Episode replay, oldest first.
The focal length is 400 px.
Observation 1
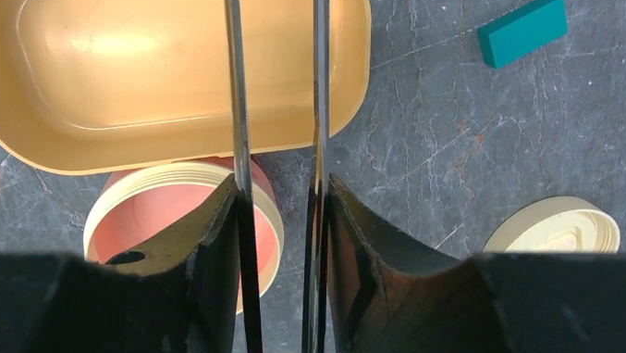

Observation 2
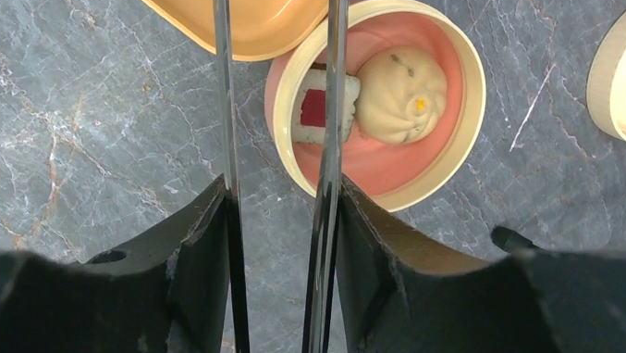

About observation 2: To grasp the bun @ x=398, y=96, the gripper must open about 4.9cm.
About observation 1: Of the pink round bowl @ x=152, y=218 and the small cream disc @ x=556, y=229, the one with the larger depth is the small cream disc.
